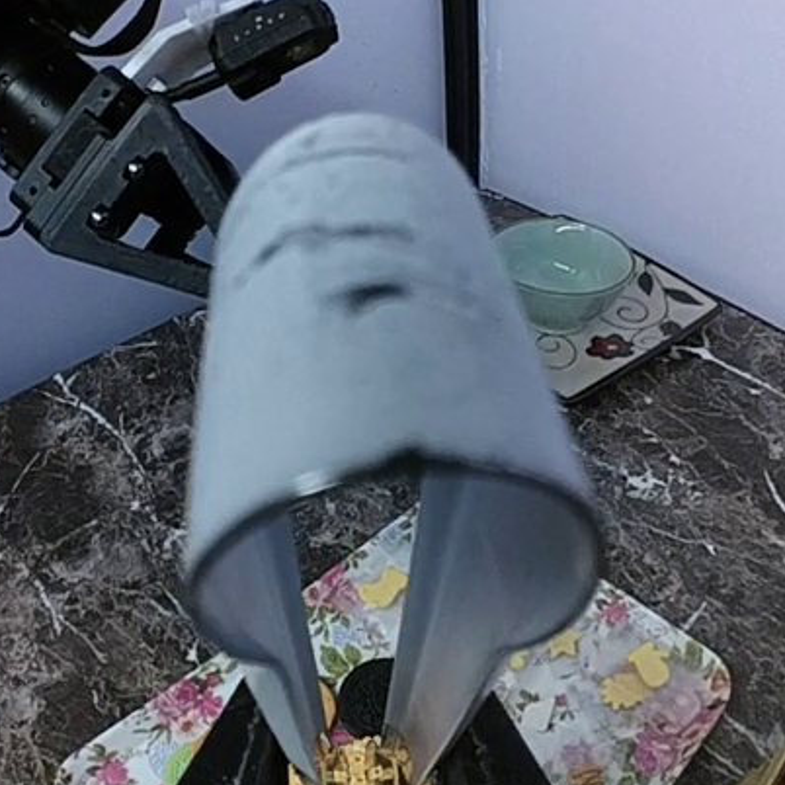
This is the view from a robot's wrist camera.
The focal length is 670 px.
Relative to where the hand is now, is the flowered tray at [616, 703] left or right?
right
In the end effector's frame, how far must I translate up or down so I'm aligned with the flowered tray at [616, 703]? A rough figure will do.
down by 20 centimeters
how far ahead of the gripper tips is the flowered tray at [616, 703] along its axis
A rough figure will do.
13 centimeters
